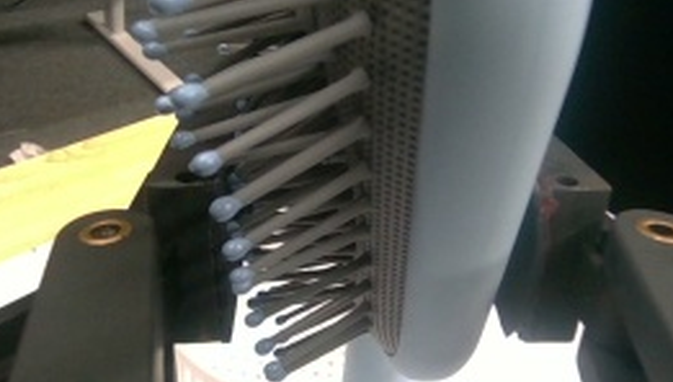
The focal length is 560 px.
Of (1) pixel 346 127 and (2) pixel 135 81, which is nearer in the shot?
(1) pixel 346 127

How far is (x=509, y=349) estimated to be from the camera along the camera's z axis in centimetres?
37.9

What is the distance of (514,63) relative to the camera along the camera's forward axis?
0.06 meters

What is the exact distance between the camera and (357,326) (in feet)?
0.32

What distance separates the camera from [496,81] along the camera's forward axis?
0.06 m

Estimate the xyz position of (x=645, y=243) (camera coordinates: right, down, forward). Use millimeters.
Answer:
(41, 7, 75)

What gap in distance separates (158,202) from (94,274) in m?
0.01

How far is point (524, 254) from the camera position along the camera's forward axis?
3.50 inches

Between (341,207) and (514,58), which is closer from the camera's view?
(514,58)

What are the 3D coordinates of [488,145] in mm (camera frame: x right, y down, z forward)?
(17, -5, 65)

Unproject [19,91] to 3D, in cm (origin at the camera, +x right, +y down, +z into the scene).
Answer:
(-83.8, -26.3, 145.0)

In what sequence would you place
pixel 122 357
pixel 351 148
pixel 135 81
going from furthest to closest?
pixel 135 81, pixel 351 148, pixel 122 357

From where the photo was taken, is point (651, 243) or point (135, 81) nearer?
point (651, 243)

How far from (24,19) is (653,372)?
2.00 metres

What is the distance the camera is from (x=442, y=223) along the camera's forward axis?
0.241 ft

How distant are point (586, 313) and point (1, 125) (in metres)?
1.54

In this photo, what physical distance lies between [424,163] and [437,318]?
3.1 centimetres

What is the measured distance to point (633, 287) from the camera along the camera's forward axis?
7.1cm

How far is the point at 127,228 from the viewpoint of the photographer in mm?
78

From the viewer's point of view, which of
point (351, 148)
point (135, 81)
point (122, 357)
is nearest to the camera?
point (122, 357)

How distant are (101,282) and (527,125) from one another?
54 millimetres

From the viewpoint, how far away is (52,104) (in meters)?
1.45

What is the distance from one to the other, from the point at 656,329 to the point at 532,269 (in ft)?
0.08
